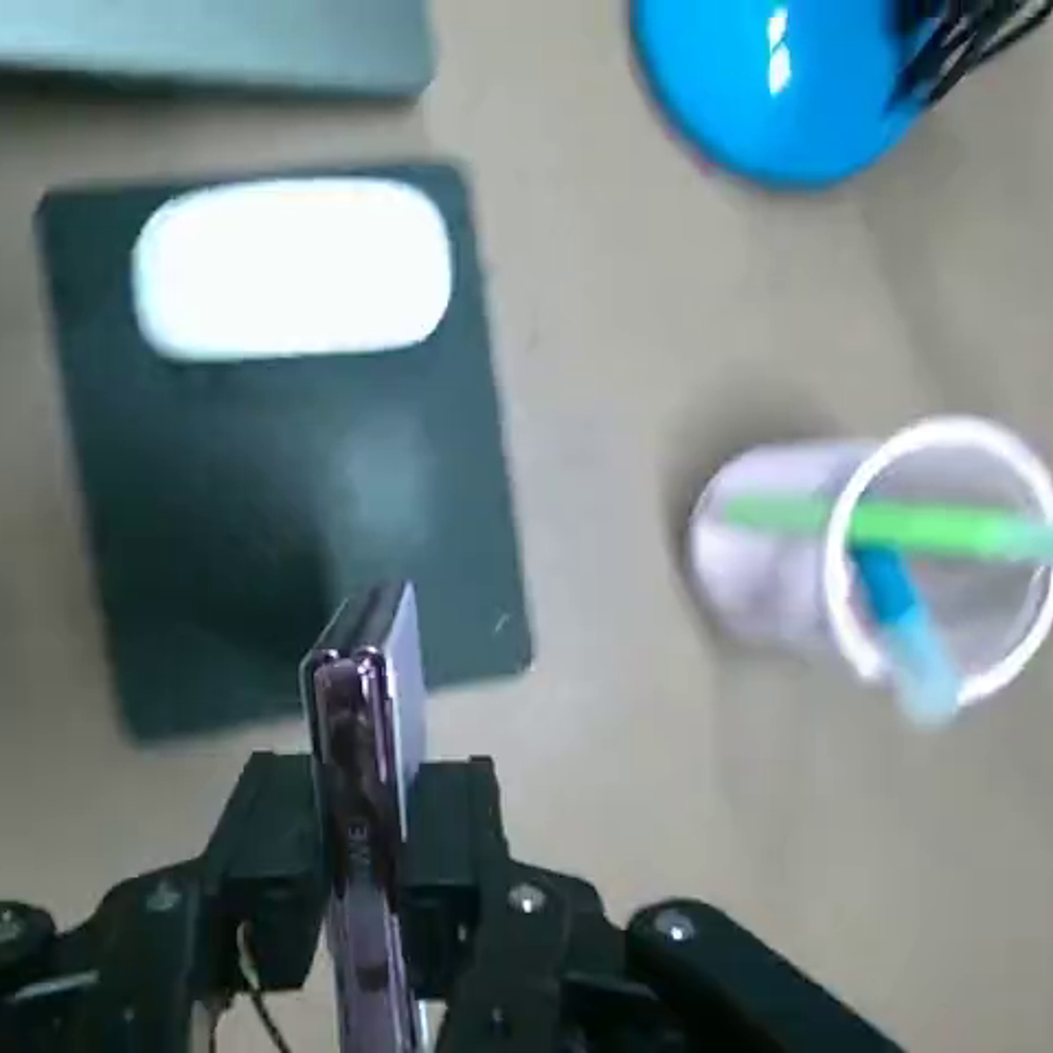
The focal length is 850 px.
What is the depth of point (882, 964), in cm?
38.4
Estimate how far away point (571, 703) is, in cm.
35.0
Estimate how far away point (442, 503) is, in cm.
33.5
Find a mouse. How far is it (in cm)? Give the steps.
Position in the image: (292, 270)
Endpoints: (131, 277), (451, 257)
Apparent span = sqrt((451 - 131)**2 + (277 - 257)**2) = 321 px
Physical span ~ 11.5 cm
Distance from the camera = focal length * physical span / apparent span = 850 * 11.5 / 321 = 30.5 cm
